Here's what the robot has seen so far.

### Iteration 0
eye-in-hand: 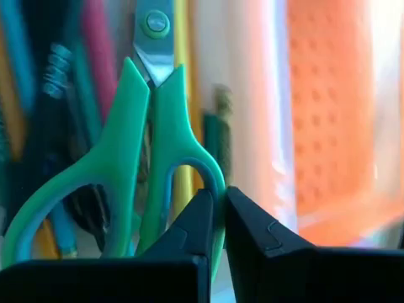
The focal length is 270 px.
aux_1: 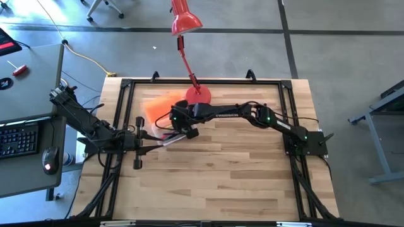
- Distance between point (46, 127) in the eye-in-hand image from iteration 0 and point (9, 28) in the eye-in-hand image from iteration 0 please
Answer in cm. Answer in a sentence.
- As the crow flies, point (46, 127) in the eye-in-hand image from iteration 0 to point (9, 28) in the eye-in-hand image from iteration 0 is 3.8 cm.

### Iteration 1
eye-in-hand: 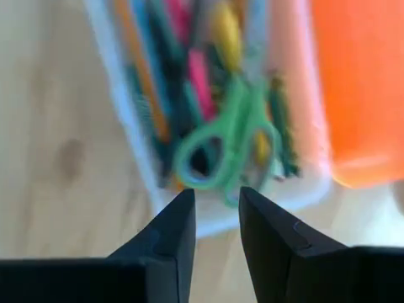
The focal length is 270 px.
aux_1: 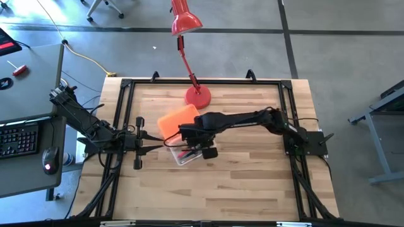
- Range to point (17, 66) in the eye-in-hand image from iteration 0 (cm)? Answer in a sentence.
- The distance from the camera to point (17, 66) in the eye-in-hand image from iteration 0 is 9.9 cm.
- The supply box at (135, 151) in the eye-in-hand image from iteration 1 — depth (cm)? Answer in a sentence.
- The z-distance from the camera to the supply box at (135, 151) in the eye-in-hand image from iteration 1 is 21.4 cm.
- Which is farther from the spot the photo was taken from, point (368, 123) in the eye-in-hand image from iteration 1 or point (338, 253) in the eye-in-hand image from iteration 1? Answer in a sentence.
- Of the two, point (368, 123) in the eye-in-hand image from iteration 1 and point (338, 253) in the eye-in-hand image from iteration 1, the farther is point (368, 123) in the eye-in-hand image from iteration 1.
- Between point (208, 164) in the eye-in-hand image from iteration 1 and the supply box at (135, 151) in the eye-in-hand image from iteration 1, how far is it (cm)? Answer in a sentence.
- The Euclidean distance from the supply box at (135, 151) in the eye-in-hand image from iteration 1 to point (208, 164) in the eye-in-hand image from iteration 1 measures 5.8 cm.
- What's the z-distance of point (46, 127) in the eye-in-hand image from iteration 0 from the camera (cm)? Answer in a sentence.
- The distance between the camera and point (46, 127) in the eye-in-hand image from iteration 0 comes out to 10.4 cm.
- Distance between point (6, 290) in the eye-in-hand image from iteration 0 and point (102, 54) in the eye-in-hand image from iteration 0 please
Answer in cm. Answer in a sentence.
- As the crow flies, point (6, 290) in the eye-in-hand image from iteration 0 to point (102, 54) in the eye-in-hand image from iteration 0 is 9.5 cm.
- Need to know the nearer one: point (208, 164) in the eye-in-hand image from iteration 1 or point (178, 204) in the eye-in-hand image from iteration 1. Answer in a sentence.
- Between point (178, 204) in the eye-in-hand image from iteration 1 and point (208, 164) in the eye-in-hand image from iteration 1, the nearer to the camera turns out to be point (178, 204) in the eye-in-hand image from iteration 1.
